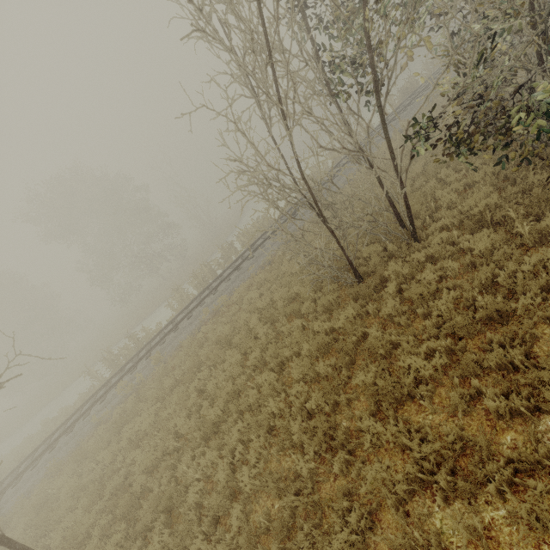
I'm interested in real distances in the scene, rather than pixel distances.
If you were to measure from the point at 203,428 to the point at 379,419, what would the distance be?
5.01 metres

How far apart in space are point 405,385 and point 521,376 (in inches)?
65.8

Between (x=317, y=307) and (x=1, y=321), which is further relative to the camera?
(x=1, y=321)

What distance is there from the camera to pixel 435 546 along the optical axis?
3227mm

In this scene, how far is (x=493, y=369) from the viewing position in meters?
4.43

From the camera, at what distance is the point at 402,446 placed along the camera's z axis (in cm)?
434

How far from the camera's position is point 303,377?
694cm

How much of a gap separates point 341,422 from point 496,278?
4215mm

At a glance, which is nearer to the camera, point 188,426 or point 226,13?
point 226,13

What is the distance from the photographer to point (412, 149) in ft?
18.6

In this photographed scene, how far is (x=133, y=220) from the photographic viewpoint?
103 ft

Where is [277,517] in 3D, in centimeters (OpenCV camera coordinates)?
(4, 433, 491)

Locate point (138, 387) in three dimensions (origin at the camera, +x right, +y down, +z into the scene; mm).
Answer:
(-6509, 5359, 13141)

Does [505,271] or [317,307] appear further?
[317,307]

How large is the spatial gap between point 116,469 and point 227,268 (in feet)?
37.7

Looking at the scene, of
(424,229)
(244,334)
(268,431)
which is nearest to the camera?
(268,431)

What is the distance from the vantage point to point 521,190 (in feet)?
22.2

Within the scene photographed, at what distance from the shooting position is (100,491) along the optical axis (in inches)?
325

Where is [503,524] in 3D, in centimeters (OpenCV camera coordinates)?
(266, 291, 321)

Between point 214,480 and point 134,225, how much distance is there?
1298 inches

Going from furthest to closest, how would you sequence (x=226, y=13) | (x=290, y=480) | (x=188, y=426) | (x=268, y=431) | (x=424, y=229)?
1. (x=424, y=229)
2. (x=188, y=426)
3. (x=268, y=431)
4. (x=290, y=480)
5. (x=226, y=13)

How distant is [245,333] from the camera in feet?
31.8
